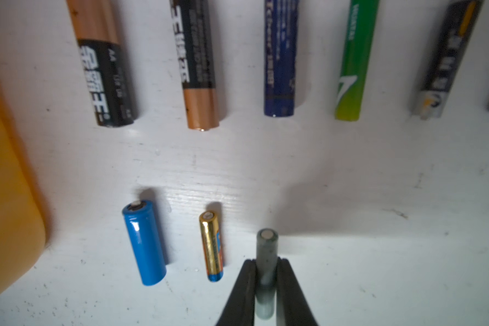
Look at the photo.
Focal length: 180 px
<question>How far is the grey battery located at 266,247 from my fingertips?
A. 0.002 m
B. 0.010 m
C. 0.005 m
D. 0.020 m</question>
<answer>D</answer>
